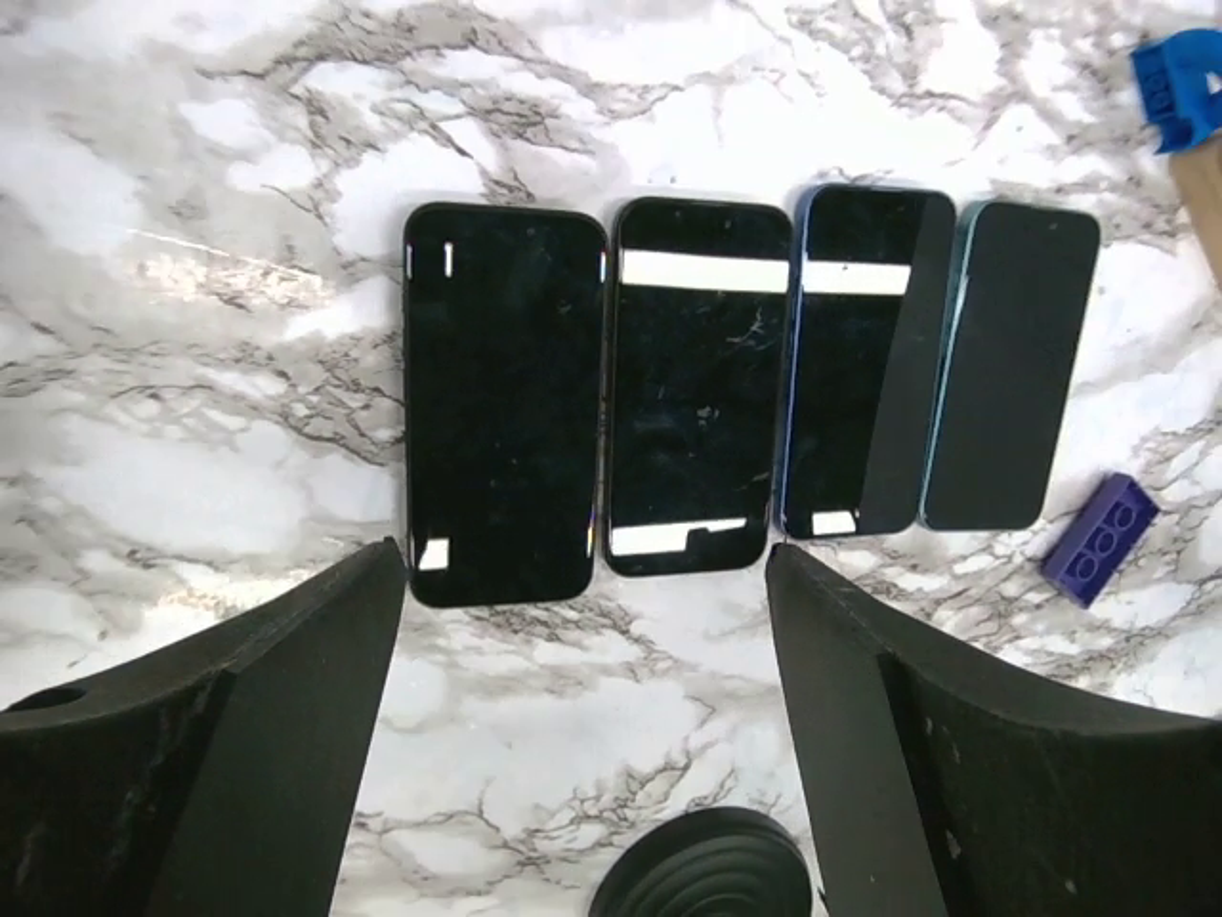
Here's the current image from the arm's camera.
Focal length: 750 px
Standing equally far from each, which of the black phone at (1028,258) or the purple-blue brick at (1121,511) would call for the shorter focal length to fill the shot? the black phone
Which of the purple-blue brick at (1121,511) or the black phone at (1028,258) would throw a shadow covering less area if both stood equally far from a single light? the purple-blue brick
